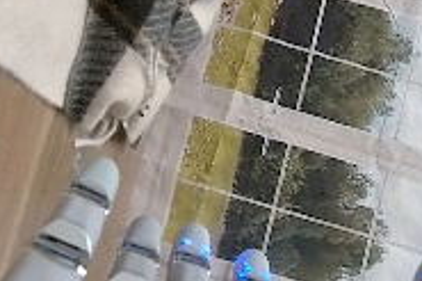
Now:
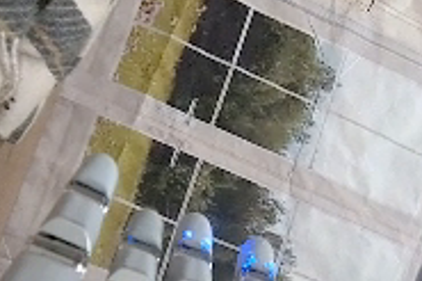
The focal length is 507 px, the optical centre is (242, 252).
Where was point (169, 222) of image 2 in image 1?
[266, 207]
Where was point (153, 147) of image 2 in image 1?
[245, 138]
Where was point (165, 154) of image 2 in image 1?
[256, 143]
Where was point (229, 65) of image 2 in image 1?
[308, 51]
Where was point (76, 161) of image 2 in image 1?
[177, 158]
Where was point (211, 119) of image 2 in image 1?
[295, 105]
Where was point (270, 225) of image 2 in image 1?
[360, 198]
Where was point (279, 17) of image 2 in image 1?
out of view
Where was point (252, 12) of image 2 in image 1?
out of view
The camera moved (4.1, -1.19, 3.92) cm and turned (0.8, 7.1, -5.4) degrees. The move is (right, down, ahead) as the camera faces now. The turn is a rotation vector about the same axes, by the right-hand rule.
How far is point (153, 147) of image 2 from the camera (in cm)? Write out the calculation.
Same point in image 1: (245, 138)
Lens distortion: small, but non-square pixels can throw off triangulation
Depth by eye ~ 60.1 cm
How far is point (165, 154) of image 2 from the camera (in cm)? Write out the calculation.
Same point in image 1: (256, 143)
Lens distortion: small, but non-square pixels can throw off triangulation
Depth by eye ~ 60.4 cm
